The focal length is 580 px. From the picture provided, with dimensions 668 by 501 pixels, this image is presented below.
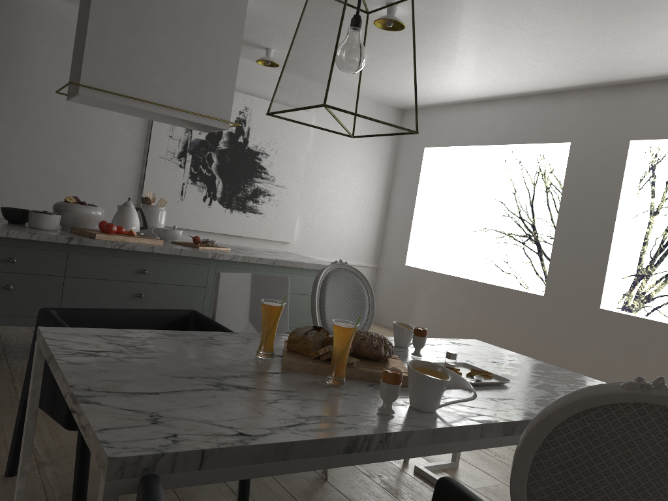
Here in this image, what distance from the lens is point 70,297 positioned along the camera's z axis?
304 cm

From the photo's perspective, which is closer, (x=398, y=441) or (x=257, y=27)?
(x=398, y=441)

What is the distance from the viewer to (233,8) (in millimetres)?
3614

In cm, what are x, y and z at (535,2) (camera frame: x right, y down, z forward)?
(111, -137, 319)

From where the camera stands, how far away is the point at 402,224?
6.26m

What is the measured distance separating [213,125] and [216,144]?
1.68m

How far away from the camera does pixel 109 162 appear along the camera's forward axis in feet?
15.8

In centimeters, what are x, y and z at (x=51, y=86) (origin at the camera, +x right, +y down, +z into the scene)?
(-221, -128, 452)

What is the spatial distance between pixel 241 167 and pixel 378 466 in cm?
358

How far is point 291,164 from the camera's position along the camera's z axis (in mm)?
5723

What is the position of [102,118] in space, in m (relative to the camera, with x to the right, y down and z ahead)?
(-1.91, -1.09, 4.75)

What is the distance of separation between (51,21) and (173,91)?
1.77 m

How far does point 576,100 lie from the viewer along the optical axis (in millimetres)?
4658

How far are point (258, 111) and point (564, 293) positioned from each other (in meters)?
3.15

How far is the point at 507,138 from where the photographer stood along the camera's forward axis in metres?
5.20

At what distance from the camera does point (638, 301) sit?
14.7 ft

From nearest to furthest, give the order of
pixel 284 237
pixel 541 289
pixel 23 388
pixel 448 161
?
pixel 23 388 < pixel 541 289 < pixel 284 237 < pixel 448 161

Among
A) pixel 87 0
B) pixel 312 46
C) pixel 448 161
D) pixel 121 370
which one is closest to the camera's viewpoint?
pixel 121 370

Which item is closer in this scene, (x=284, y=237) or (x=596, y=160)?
(x=596, y=160)

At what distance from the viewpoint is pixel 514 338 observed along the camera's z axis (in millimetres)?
4908

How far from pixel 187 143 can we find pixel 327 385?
408 centimetres

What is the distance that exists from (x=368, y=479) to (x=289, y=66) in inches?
64.2

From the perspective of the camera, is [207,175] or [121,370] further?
[207,175]
